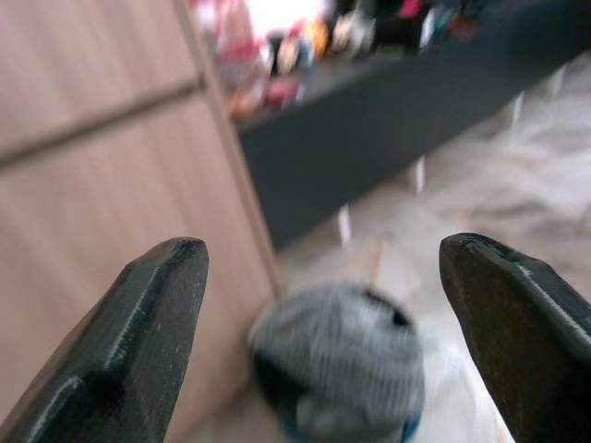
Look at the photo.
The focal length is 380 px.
Can you tell how far the surface at (236, 242) is from the camera (inches)? Answer: about 26.6 inches
The surface at (255, 280) closer than 60 inches to the lens? Answer yes or no. Answer: yes
Which one is more in the foreground, the surface at (572, 316) or the surface at (38, 170)? Answer: the surface at (572, 316)
